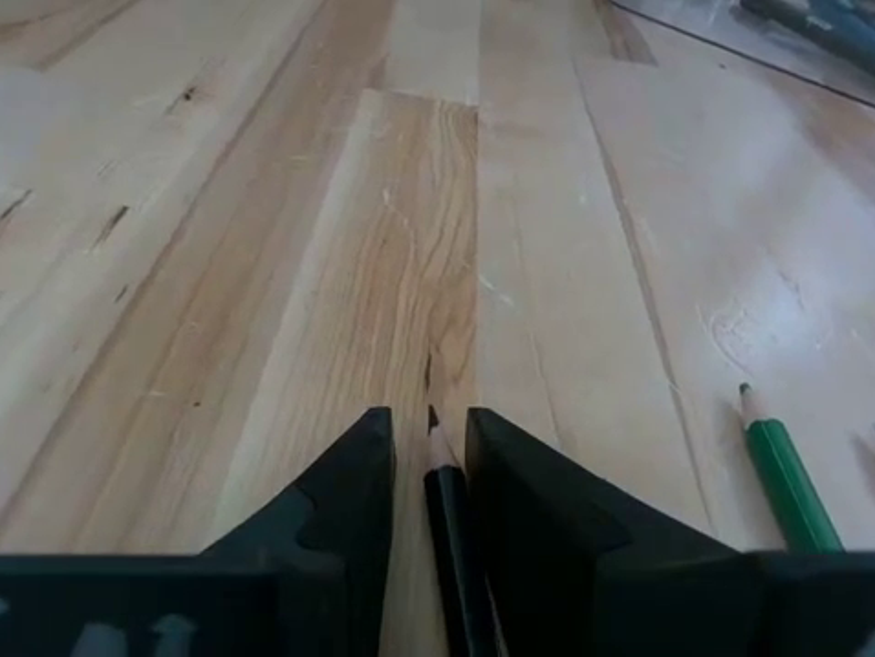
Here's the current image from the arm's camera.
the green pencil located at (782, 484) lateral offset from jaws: 73mm to the right
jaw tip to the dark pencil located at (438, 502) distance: 12mm
